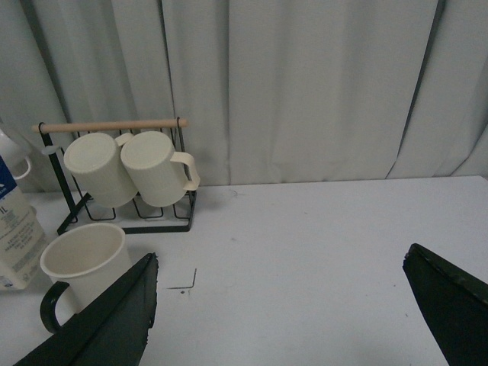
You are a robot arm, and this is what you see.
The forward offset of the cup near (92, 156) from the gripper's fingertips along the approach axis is 31.0 centimeters.
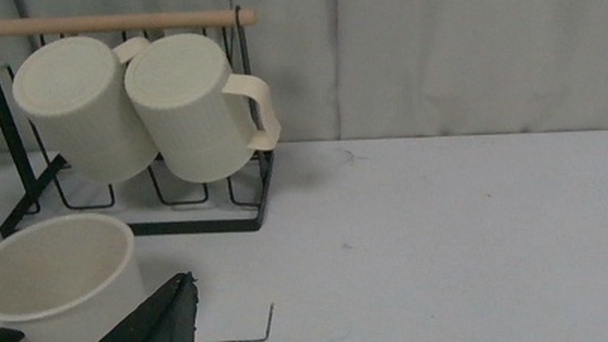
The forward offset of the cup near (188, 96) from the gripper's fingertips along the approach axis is 30.2 centimeters.
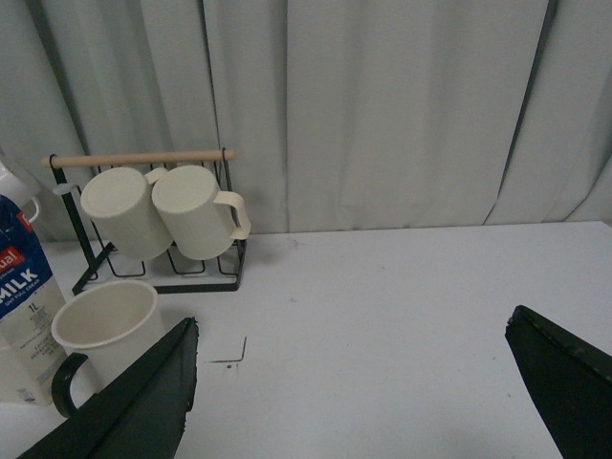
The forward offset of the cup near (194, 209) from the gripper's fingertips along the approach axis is 29.8 centimeters.
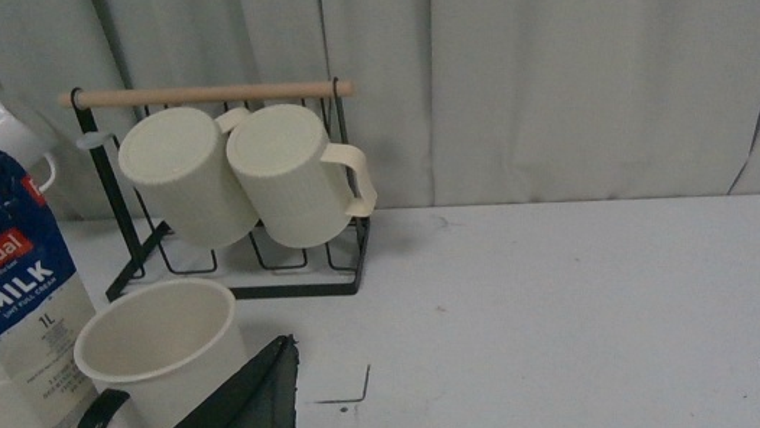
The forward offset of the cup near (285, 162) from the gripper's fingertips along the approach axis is 30.3 centimeters.
